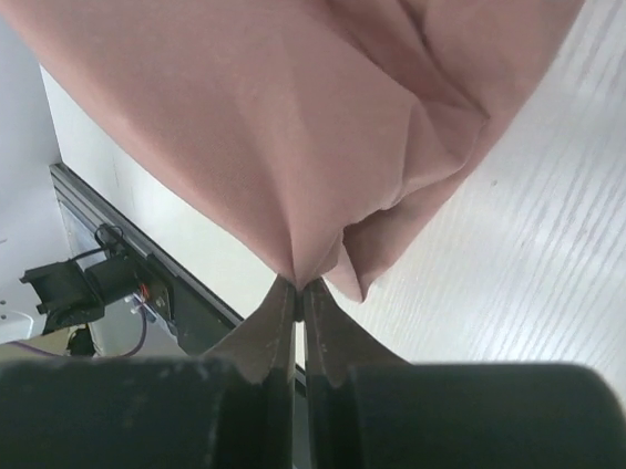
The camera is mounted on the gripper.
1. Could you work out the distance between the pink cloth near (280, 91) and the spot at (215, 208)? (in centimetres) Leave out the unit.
5
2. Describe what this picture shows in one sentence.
A dark gripper pinches a dusty pink piece of fabric above a pale, wood-grained surface, with some dark equipment and cables at the left.
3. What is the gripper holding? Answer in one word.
Cloth
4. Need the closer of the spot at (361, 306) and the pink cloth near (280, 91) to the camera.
pink cloth near (280, 91)
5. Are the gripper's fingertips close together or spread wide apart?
The fingertips are close together.
